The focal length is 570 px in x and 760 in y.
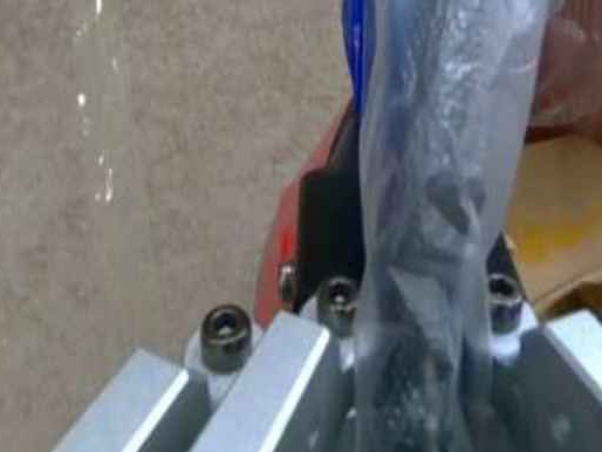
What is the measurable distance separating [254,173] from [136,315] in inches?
4.74

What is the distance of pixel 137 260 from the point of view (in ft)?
1.429

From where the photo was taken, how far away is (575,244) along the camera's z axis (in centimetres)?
20.9

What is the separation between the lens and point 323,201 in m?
0.122

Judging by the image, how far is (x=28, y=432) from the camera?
399 mm

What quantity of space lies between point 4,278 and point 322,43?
0.942 ft

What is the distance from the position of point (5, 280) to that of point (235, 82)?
20.6 centimetres

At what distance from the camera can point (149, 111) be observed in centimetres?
46.7

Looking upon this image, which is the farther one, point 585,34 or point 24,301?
point 24,301

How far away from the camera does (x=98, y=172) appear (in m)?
0.448

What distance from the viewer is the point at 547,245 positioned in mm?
211

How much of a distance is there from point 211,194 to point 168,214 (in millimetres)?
35

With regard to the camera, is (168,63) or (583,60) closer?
(583,60)

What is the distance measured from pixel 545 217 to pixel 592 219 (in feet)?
0.056

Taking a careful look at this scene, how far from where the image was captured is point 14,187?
0.438 m

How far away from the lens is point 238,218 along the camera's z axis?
0.453 meters

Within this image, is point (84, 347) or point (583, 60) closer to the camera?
point (583, 60)

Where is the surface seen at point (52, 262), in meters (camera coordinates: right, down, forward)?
(-0.180, 0.019, 0.428)

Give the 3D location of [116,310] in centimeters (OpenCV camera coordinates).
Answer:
(-13.2, 4.5, 42.5)

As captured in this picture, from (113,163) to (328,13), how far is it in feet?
0.695

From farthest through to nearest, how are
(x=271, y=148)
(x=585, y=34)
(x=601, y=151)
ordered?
1. (x=271, y=148)
2. (x=601, y=151)
3. (x=585, y=34)

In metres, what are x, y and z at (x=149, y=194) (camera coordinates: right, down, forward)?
(-0.116, -0.019, 0.449)

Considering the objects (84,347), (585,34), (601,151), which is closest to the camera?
(585,34)
